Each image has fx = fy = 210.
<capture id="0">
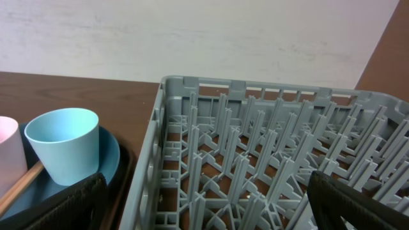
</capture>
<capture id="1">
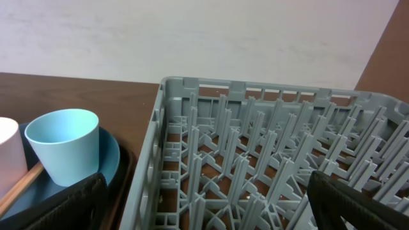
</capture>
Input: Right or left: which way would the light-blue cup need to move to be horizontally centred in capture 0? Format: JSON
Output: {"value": "right"}
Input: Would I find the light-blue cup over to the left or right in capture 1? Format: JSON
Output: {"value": "left"}
